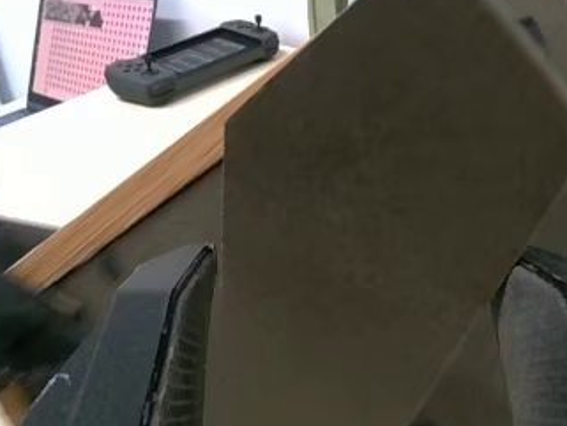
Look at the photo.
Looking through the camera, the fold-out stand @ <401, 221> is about 0.11 m away.
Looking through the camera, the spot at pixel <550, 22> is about 0.14 m away.
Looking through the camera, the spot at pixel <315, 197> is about 0.11 m away.
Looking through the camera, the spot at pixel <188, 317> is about 0.08 m away.
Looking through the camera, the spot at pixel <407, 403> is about 0.13 m away.
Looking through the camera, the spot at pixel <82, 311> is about 0.18 m away.
